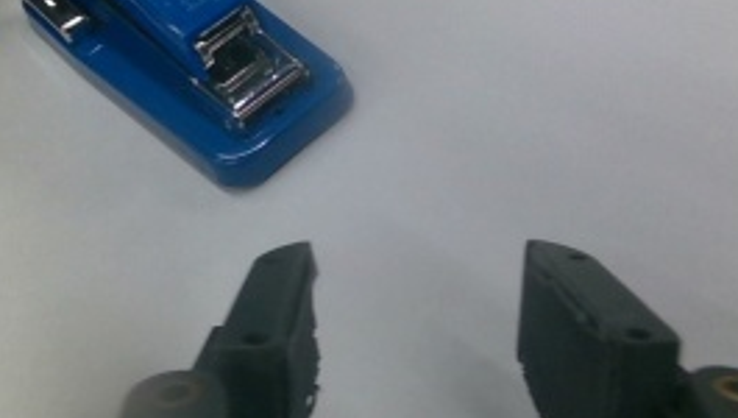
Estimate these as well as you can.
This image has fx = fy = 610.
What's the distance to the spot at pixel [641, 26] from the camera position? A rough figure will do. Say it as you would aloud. Eighteen centimetres
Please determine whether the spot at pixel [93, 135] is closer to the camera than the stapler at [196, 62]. No
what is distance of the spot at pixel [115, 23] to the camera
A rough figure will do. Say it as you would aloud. Nineteen centimetres
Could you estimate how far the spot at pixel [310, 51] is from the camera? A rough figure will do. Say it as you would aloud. Eighteen centimetres
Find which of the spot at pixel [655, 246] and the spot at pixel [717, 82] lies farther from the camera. The spot at pixel [717, 82]
